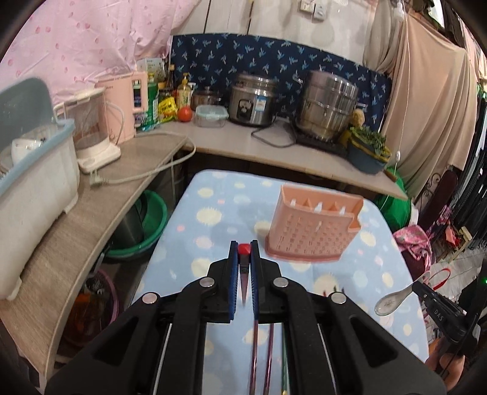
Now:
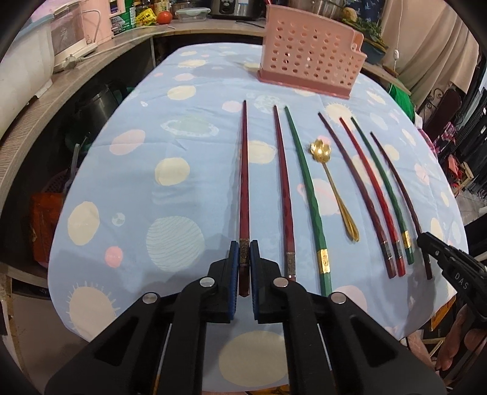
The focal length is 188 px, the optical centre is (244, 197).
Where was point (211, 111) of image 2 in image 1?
hidden
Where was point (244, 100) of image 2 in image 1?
hidden
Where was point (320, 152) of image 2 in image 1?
hidden
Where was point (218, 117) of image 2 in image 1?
hidden
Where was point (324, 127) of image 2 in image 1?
hidden
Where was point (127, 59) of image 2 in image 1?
hidden
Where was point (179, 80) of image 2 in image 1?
[200, 247]
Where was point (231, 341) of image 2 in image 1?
out of view
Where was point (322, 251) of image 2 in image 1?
[285, 391]
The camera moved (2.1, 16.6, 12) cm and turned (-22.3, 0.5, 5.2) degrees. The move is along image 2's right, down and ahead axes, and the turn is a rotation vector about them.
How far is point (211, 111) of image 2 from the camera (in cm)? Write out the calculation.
Same point in image 1: hidden, so can't triangulate
Estimated depth ≈ 22.2 cm
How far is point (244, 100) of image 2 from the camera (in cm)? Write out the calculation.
Same point in image 1: hidden, so can't triangulate
Estimated depth ≈ 23.9 cm
